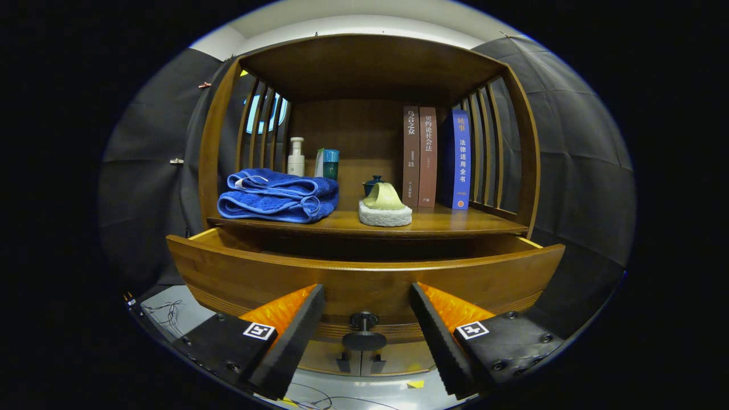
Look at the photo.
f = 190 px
How far from the camera would you say the pale slipper at (385, 206) is?

24.0 centimetres from the camera.

I want to know how far the white pump bottle at (297, 157) is from the camera.

I'd estimate 41.5 centimetres.

From the camera, how far is the folded blue towel at (277, 196)?

Approximately 23.7 centimetres.

Tell me the distance from the viewpoint to the spot at pixel (249, 191).

Depth: 23.2 centimetres.

